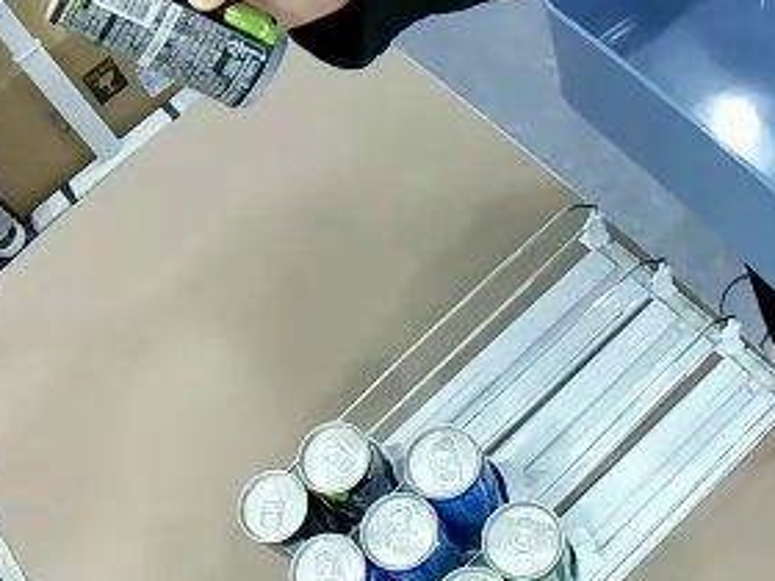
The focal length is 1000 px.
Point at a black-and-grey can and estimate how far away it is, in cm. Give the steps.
Position in the image: (527, 546)
Opposite edges: (506, 578), (566, 533)
Size in the image = sqrt((566 - 506)**2 + (578 - 533)**2) = 75 px
Physical size ~ 4.6 cm
Depth = focal length * physical size / size in the image = 1000 * 4.6 / 75 = 61.3 cm
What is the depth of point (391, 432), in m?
0.81
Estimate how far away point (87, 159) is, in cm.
209.1
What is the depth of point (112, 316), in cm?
90.3
